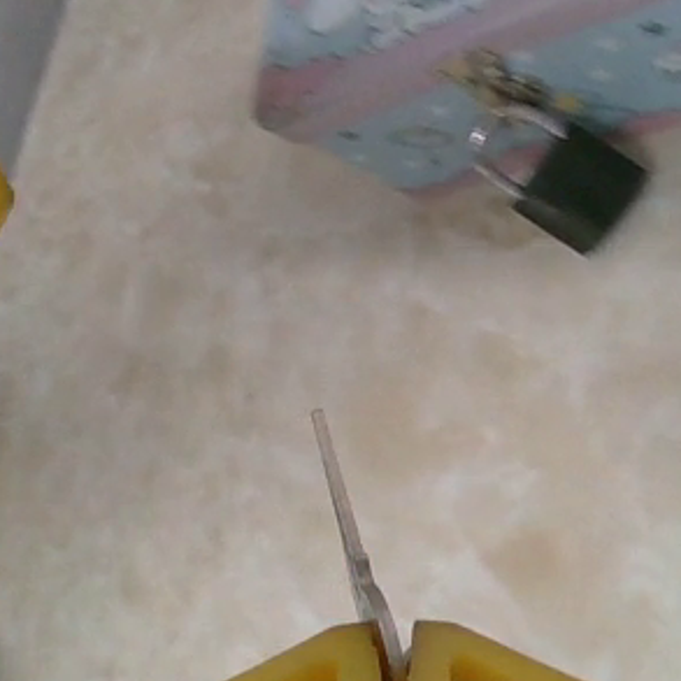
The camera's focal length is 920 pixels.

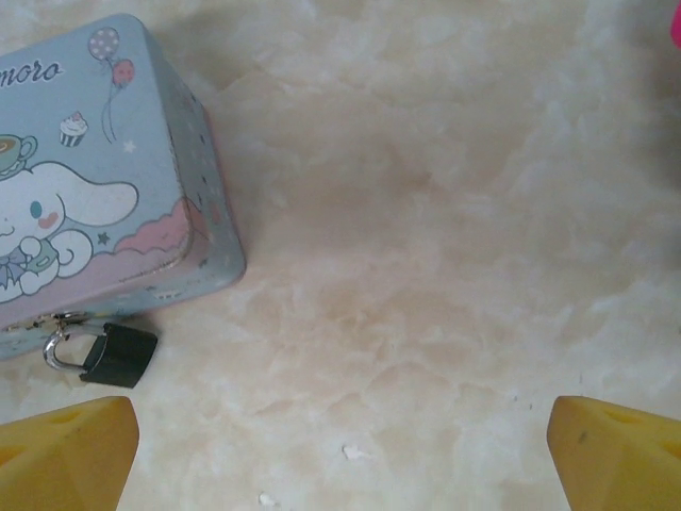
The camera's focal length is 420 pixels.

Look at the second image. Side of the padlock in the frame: left.
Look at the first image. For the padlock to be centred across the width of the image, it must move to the left.
